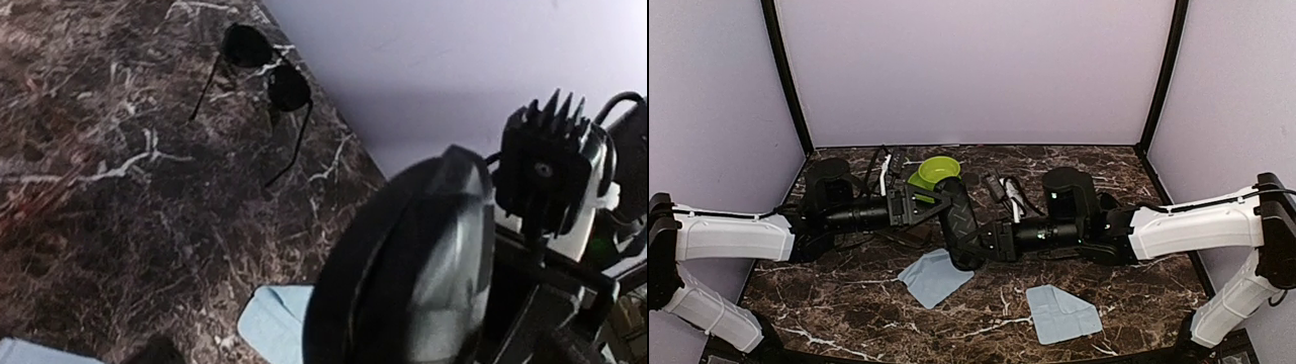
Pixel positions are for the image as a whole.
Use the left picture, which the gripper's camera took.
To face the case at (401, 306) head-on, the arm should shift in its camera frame up.
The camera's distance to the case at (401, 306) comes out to 3 inches.
